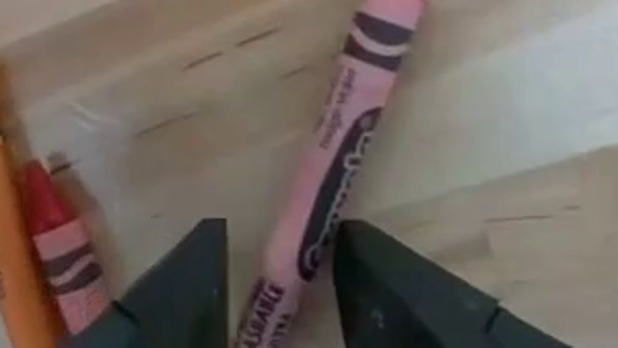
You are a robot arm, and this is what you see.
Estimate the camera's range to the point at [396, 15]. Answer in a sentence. Along the camera's viewing axis, the point at [396, 15] is 9.6 centimeters out.
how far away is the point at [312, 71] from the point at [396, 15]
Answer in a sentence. Going straight from the point at [396, 15] to the point at [312, 71] covers 1.6 centimeters.
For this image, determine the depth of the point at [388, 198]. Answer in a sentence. The point at [388, 198] sits 10.7 centimeters from the camera.
